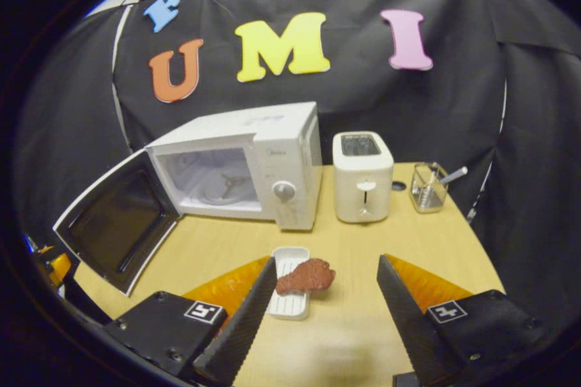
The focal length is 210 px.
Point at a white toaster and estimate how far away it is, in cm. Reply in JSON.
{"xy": [362, 159], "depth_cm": 44.4}
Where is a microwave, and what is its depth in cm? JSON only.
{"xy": [237, 142], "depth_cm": 37.4}
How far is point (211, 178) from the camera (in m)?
0.614
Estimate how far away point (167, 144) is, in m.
0.391
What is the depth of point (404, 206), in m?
0.528
